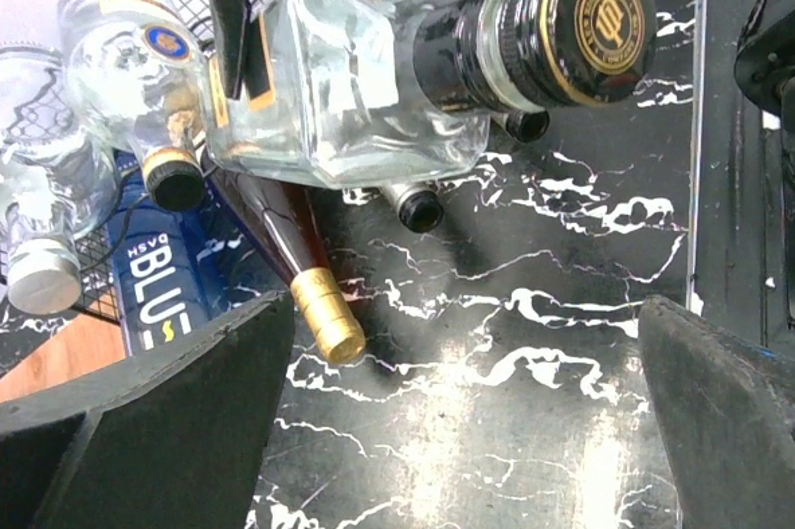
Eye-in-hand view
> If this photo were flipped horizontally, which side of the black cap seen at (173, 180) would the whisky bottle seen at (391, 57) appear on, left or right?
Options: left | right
left
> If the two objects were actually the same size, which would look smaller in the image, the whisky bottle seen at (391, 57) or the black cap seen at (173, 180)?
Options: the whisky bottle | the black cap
the black cap
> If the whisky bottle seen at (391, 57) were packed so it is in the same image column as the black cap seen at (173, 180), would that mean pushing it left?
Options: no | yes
yes
